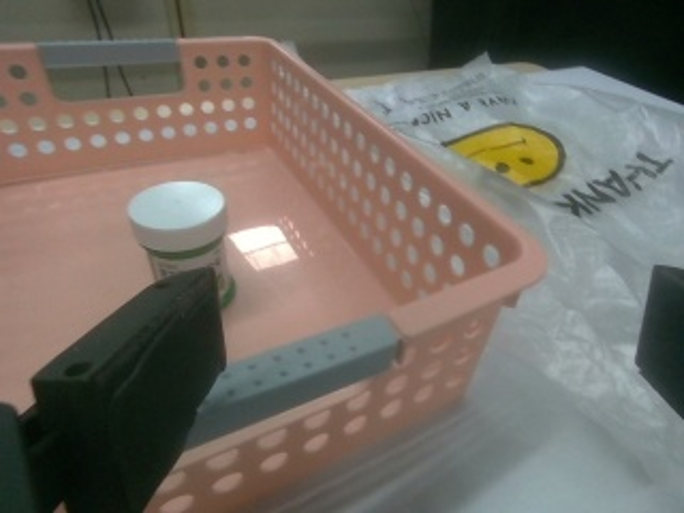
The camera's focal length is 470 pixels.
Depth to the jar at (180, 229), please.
Looks like 19.9 cm.
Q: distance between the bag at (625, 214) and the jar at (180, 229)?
Around 30.0 cm, point to point.
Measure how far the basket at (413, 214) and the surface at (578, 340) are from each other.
Around 11.2 cm.
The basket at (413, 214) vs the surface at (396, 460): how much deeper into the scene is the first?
I'd say 3.1 cm.
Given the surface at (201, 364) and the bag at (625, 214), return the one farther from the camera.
The bag at (625, 214) is farther.
